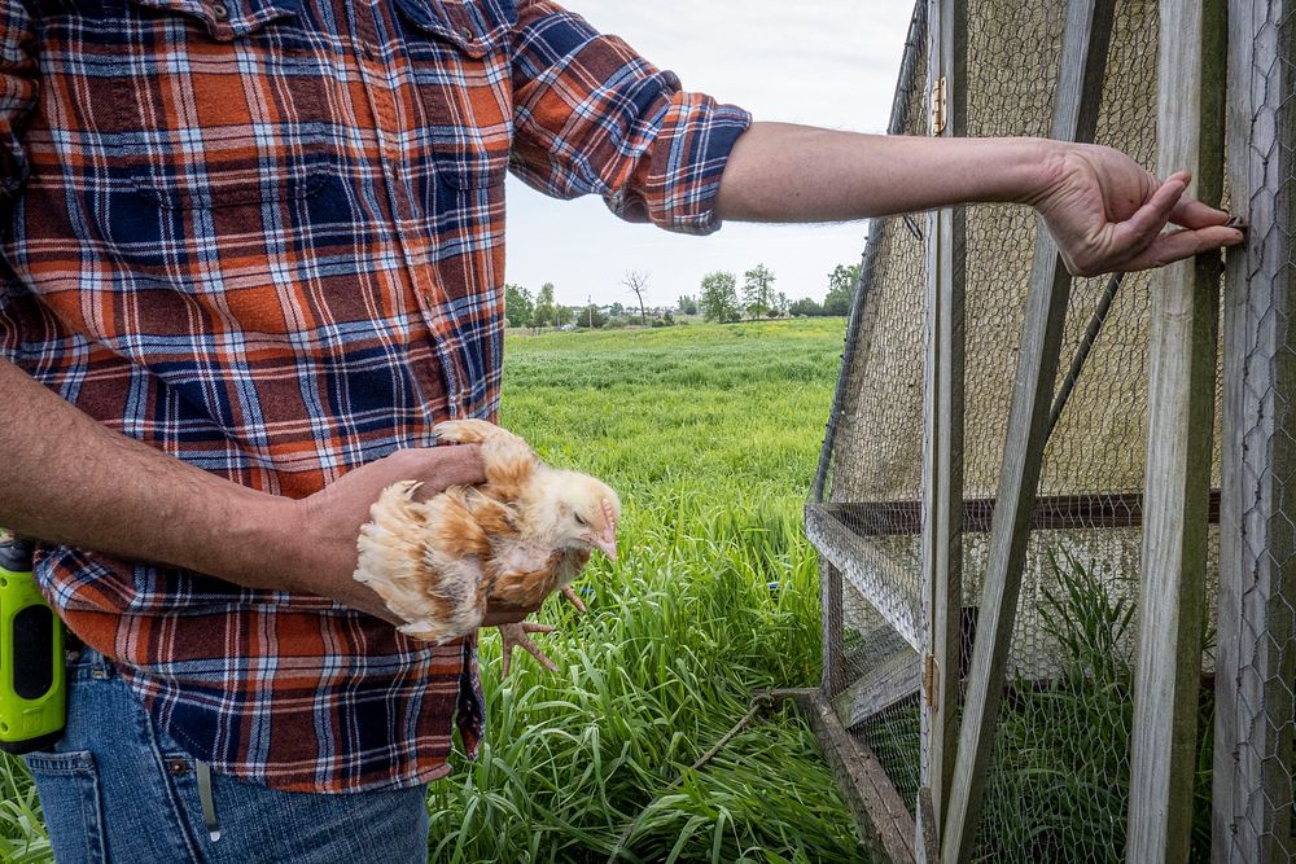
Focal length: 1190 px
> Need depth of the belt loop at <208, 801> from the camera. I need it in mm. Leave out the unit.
859
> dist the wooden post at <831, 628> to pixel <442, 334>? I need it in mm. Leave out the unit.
1377
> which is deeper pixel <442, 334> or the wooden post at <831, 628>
wooden post at <831, 628>
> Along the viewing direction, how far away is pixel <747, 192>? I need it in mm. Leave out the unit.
1042
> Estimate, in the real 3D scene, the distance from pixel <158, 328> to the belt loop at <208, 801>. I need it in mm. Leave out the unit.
341
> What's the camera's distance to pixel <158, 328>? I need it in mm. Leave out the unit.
848
